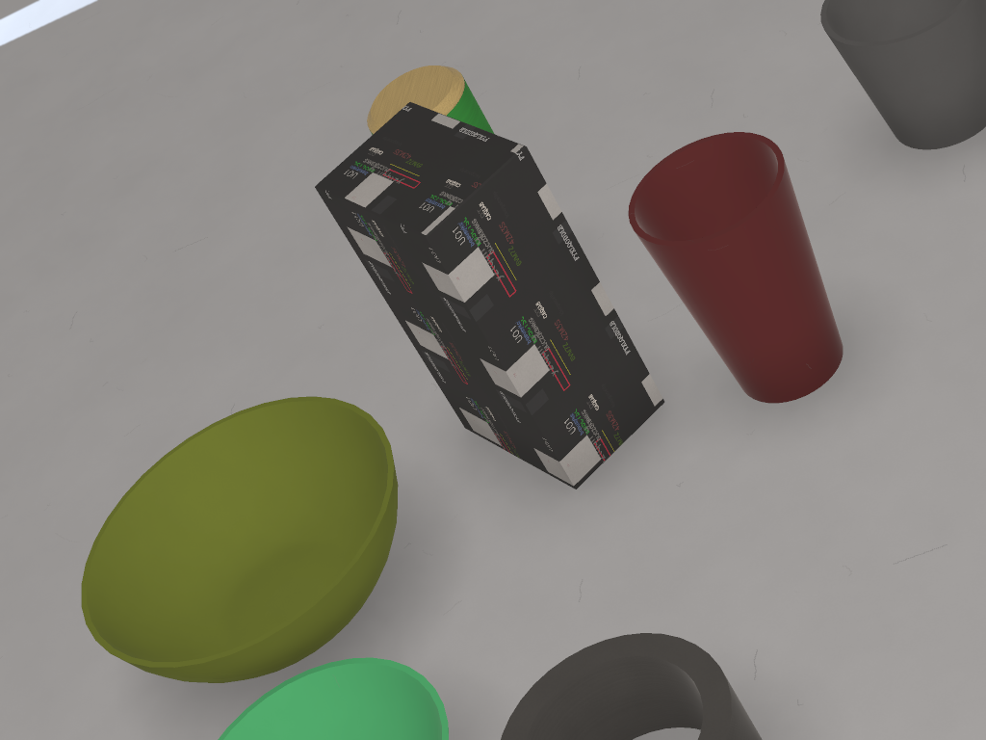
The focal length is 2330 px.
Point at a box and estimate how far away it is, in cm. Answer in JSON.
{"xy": [493, 290], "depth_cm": 102.7}
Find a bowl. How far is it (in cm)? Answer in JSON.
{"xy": [246, 543], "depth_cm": 115.8}
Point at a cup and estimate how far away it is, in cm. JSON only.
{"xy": [741, 264], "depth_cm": 101.2}
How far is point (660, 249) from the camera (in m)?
1.015
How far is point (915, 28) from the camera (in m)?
1.181
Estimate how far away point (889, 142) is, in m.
1.181
